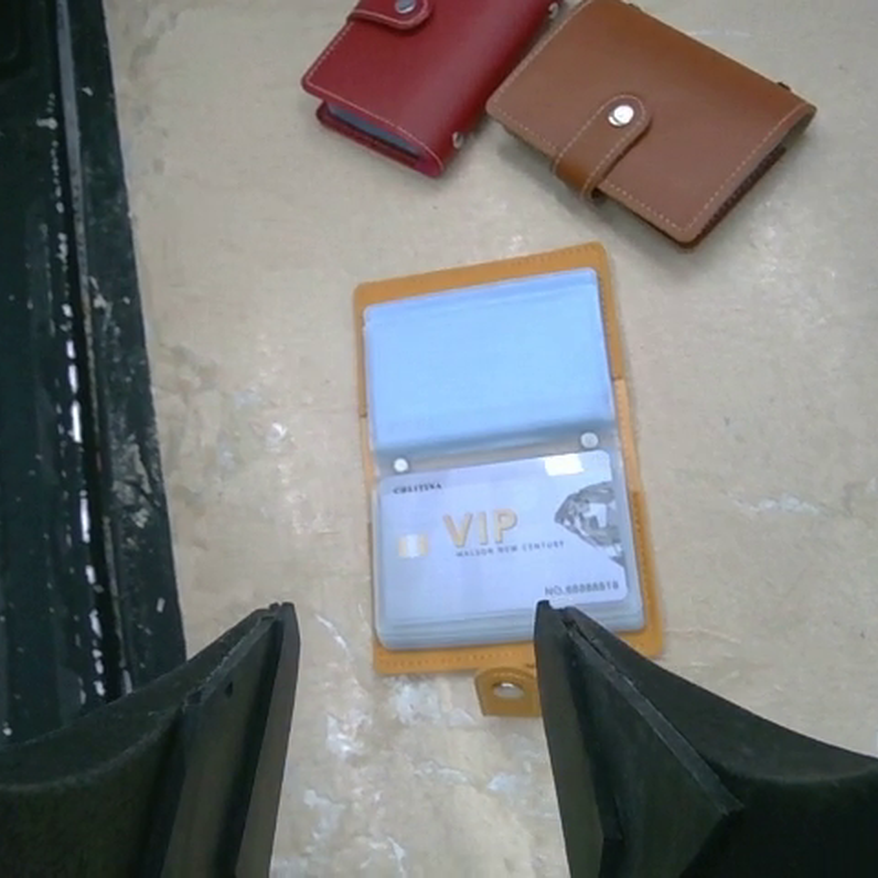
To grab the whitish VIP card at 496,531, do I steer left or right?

That's right.

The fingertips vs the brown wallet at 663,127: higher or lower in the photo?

In the photo, the fingertips appear lower than the brown wallet at 663,127.

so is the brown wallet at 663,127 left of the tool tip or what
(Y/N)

N

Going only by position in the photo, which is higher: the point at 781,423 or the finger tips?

In the photo, the point at 781,423 appears higher than the finger tips.

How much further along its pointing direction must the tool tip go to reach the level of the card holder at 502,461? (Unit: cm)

13.1 cm ahead.

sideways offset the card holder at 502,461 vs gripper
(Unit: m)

About 0.032 m to the right, I think.

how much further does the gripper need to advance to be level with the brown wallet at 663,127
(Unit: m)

About 0.223 m.

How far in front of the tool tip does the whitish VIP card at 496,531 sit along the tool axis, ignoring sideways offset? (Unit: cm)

10.8 cm ahead.

